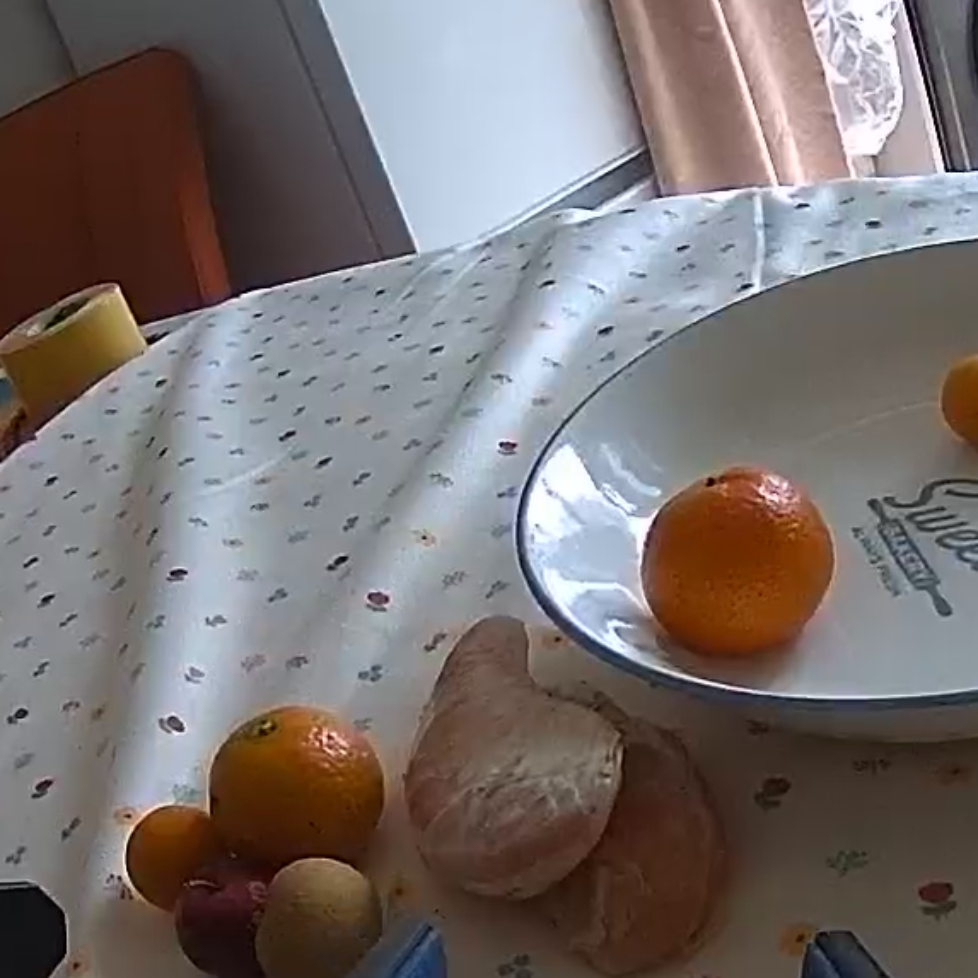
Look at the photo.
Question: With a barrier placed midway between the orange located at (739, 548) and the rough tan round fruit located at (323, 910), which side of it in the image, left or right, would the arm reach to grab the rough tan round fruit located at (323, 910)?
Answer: left

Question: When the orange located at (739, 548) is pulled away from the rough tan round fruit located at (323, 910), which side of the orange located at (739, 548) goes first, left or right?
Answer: right

